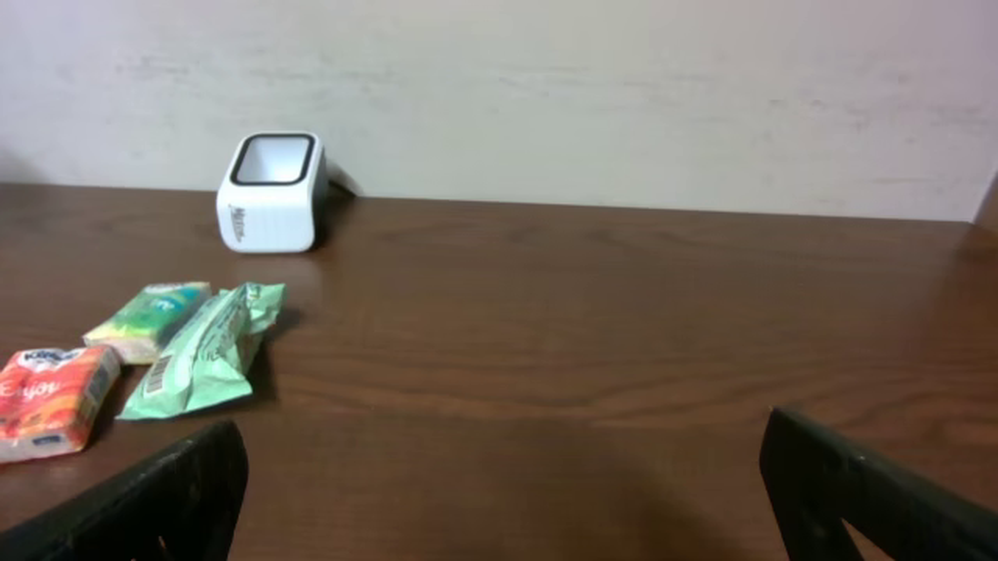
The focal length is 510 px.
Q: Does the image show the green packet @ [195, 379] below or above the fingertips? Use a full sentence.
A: The green packet @ [195, 379] appears above the fingertips in the image.
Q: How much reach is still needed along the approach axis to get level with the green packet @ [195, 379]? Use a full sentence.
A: The axial distance from the jaws to the green packet @ [195, 379] is 17.3 centimetres.
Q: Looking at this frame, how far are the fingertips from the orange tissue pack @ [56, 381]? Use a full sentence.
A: The straight-line distance between the gripper tips and the orange tissue pack @ [56, 381] is 32.8 centimetres.
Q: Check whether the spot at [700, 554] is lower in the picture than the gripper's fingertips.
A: Yes.
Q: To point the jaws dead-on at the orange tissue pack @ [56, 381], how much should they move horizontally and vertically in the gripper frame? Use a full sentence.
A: To center the orange tissue pack @ [56, 381] on the tool axis, the gripper moves 25.9 centimetres left and 10.7 centimetres down.
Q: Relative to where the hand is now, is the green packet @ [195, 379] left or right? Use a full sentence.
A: With the gripper as reference, the green packet @ [195, 379] sits to the left.
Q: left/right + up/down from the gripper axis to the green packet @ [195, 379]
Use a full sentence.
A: To line the gripper up with the green packet @ [195, 379] in its own frame, it should move 17.8 centimetres left and 10.7 centimetres down.
